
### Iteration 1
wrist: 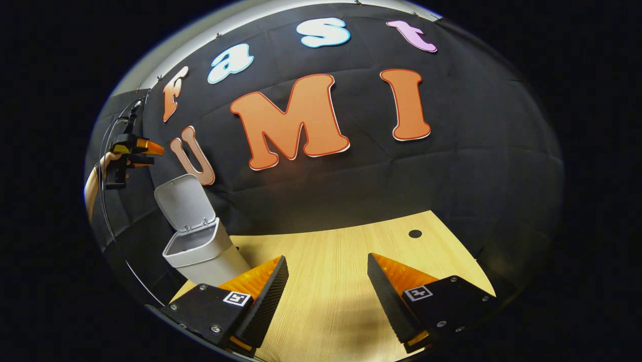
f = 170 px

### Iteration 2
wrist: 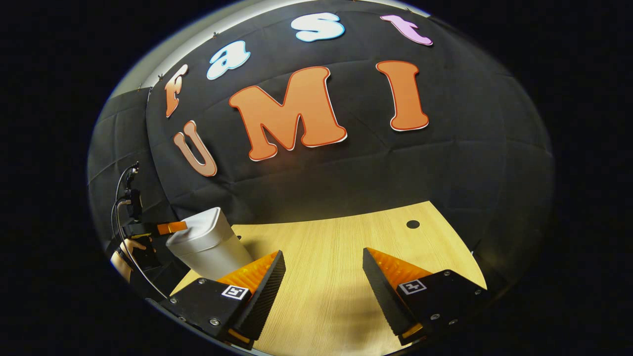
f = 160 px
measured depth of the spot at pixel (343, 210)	0.643 meters
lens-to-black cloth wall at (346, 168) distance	0.552 meters
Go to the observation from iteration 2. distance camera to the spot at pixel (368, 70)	0.377 meters
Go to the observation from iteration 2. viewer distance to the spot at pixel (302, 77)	0.402 meters
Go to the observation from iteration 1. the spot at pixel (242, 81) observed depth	0.427 meters
